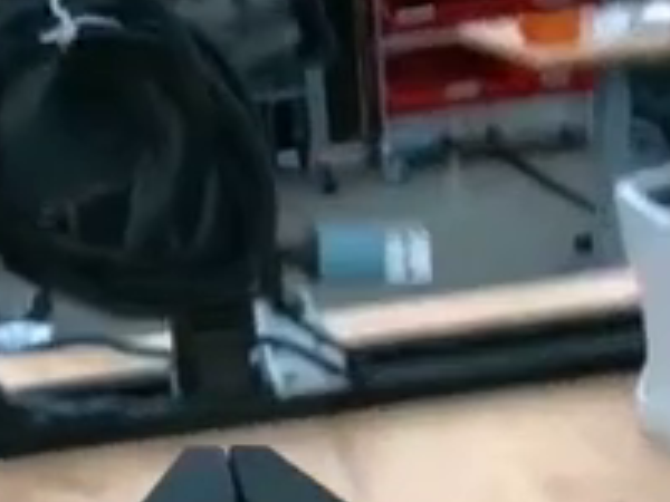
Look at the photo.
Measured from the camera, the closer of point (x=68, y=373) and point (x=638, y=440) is point (x=638, y=440).
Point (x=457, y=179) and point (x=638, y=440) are three hundred sixty-six centimetres apart.
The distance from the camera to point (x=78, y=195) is twenty-five centimetres.
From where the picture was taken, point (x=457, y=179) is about four hundred twenty-seven centimetres away.
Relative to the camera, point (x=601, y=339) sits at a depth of seventy-three centimetres.
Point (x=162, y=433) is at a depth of sixty-eight centimetres.
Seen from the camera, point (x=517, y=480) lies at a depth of sixty centimetres.
